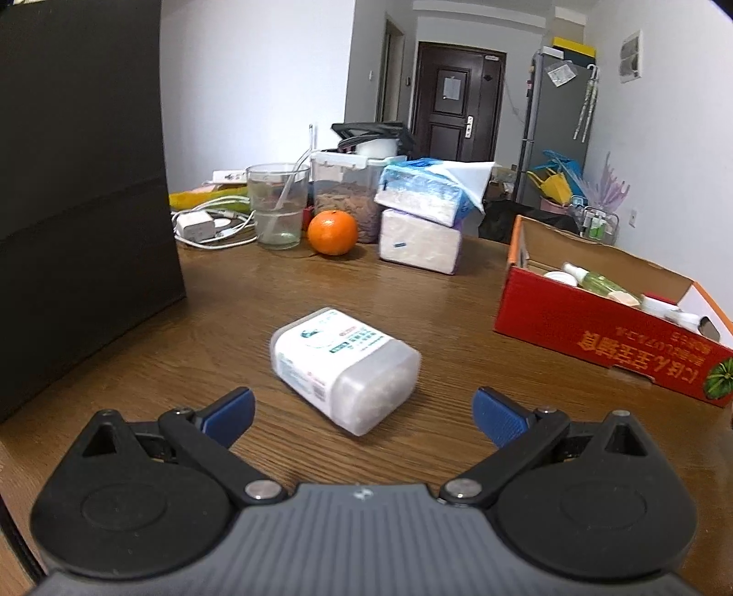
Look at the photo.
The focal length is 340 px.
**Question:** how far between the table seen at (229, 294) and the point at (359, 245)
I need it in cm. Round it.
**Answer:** I'd say 21 centimeters.

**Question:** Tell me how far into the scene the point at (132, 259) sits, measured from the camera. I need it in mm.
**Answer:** Close to 254 millimeters.

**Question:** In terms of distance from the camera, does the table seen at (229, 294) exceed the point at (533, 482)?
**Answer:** yes

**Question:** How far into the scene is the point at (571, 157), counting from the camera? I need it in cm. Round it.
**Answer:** It's roughly 233 centimeters from the lens.

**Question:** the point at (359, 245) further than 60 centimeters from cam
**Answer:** no

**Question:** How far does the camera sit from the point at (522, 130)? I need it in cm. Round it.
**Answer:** About 373 centimeters from the camera.

